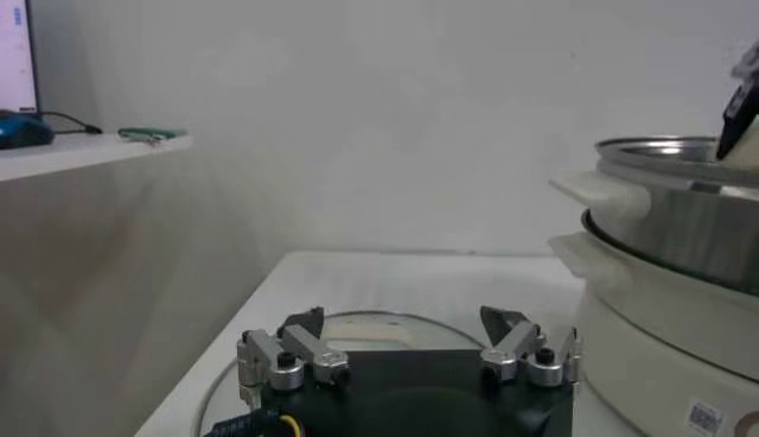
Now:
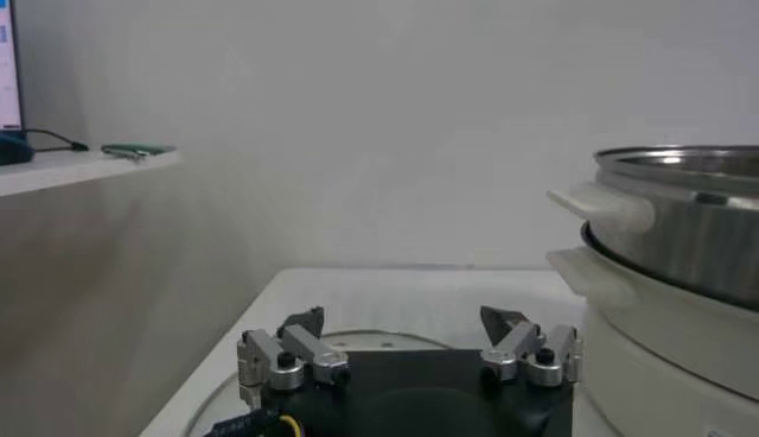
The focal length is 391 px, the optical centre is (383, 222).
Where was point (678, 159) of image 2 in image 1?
[677, 150]
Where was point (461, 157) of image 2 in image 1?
[467, 145]
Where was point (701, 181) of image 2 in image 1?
[695, 170]
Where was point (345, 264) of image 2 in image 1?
[351, 248]
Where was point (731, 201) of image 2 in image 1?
[723, 189]
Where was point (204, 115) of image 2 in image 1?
[214, 101]
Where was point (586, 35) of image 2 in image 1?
[593, 25]
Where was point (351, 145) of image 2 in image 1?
[358, 132]
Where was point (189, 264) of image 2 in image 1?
[198, 246]
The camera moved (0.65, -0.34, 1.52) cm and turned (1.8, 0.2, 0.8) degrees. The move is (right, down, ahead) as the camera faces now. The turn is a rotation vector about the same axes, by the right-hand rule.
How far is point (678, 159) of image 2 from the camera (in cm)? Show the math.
Same point in image 1: (677, 150)
Lens distortion: small
With the camera's turn undone = (677, 150) rotated by (-1.8, -0.2, -0.8) degrees = (672, 159)
Disparity in x = 672 - 678 = -6 px, too small to triangulate
Depth by eye ~ 39.5 cm
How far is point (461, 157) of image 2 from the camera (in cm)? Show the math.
Same point in image 1: (467, 145)
Lens distortion: small
With the camera's turn undone = (467, 145) rotated by (-1.8, -0.2, -0.8) degrees = (464, 157)
Disparity in x = 464 - 461 = 3 px, too small to triangulate
Depth by eye ~ 62.4 cm
